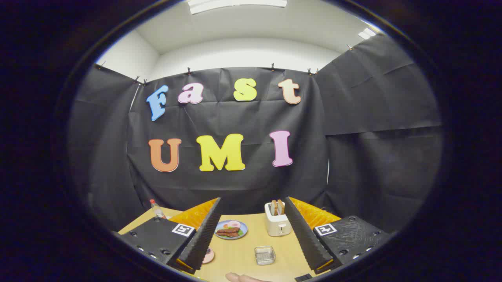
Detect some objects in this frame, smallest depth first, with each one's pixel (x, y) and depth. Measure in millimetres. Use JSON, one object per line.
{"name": "white toaster", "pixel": [277, 225], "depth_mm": 471}
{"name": "orange letter", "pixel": [155, 145], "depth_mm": 823}
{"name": "blue letter", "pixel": [158, 98], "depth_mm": 859}
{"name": "pink letter", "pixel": [192, 93], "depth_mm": 911}
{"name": "yellow letter", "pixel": [230, 150], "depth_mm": 918}
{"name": "pink letter", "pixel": [282, 158], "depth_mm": 948}
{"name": "yellow letter", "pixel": [245, 91], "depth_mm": 971}
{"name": "orange letter", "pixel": [288, 87], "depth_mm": 1001}

